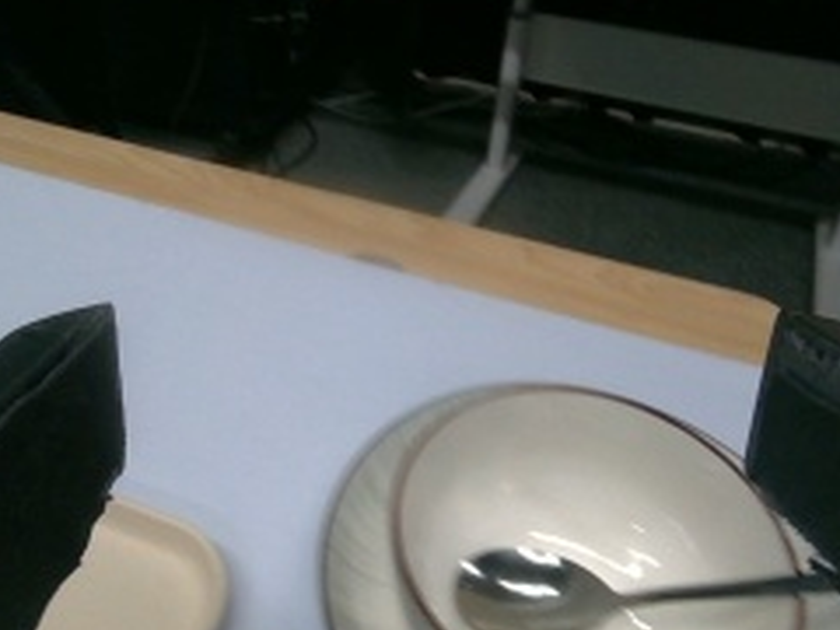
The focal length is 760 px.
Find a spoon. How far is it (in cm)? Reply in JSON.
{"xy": [533, 600], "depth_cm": 24.2}
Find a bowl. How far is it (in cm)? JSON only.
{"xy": [558, 470], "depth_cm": 26.2}
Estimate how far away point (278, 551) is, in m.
0.294
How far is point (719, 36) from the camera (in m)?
1.709
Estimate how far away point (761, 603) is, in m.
0.212
